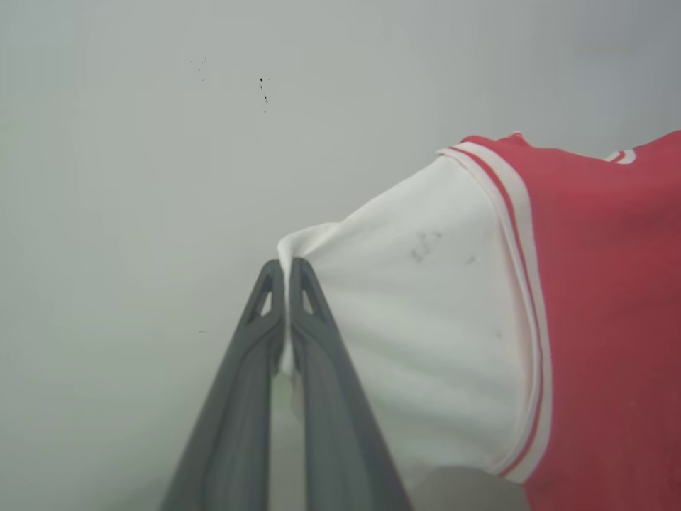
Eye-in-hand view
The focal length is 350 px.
<question>Next, the distance between pixel (84, 32) and the plain pale wall at (59, 178).
[A] 2.8 cm [B] 10.2 cm [C] 19.5 cm [D] 5.3 cm</question>
<answer>C</answer>
<question>Next, the distance between pixel (197, 195) and pixel (297, 87).
[A] 5.4 cm [B] 22.1 cm [C] 10.9 cm</question>
<answer>B</answer>
<question>Next, the distance between pixel (499, 77) and pixel (587, 121).
[A] 21.8 cm [B] 47.5 cm</question>
<answer>A</answer>
<question>Next, the distance between pixel (279, 81) and pixel (440, 139).
[A] 46.7 cm [B] 28.5 cm [C] 17.4 cm [D] 10.7 cm</question>
<answer>B</answer>
<question>Depth estimate for the plain pale wall at (59, 178), please.
[A] 43.5 cm [B] 27.8 cm [C] 68.0 cm</question>
<answer>A</answer>
<question>depth of pixel (440, 139)
[A] 31.7 cm [B] 60.2 cm</question>
<answer>B</answer>
